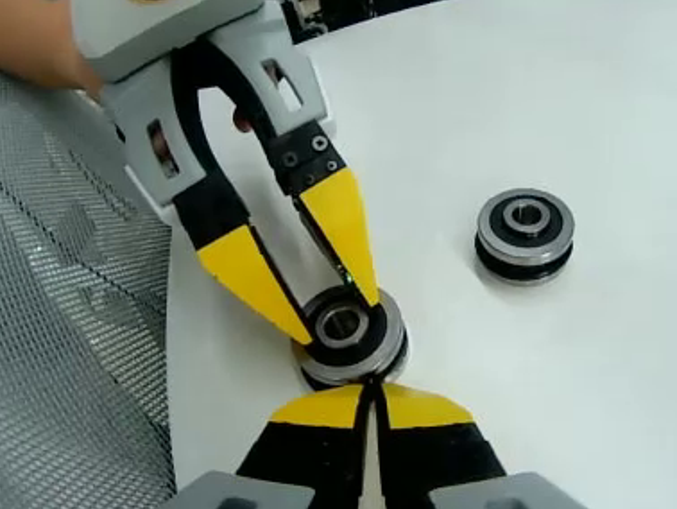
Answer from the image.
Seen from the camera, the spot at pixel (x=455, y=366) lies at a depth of 13 cm.
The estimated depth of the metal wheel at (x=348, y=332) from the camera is 13 cm.
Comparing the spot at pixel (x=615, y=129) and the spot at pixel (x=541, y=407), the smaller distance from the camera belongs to the spot at pixel (x=541, y=407).
